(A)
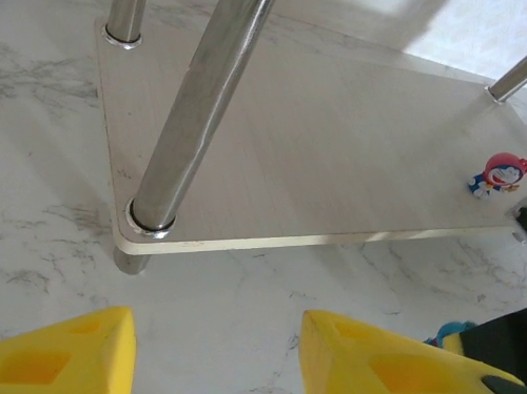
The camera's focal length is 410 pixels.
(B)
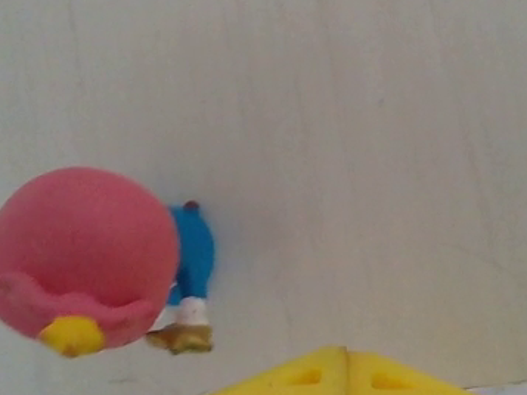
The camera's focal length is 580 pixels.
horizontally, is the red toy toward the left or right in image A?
Right.

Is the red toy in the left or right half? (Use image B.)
Left.

